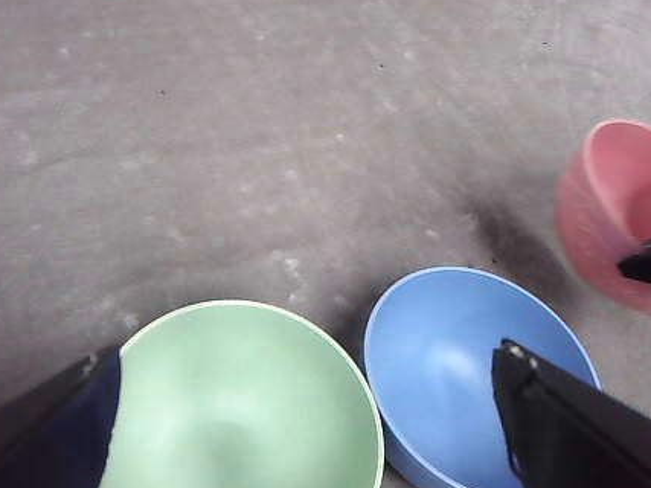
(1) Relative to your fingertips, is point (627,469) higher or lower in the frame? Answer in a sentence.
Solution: In the frame, point (627,469) appears lower than the fingertips.
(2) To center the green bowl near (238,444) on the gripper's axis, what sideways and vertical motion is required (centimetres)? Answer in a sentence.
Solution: Move the gripper 4.2 cm to the left and 19.9 cm down.
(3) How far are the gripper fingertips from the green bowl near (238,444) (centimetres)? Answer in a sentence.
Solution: The gap from the gripper tips to the green bowl near (238,444) is around 30.8 cm.
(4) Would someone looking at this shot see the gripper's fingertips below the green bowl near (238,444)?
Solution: No.
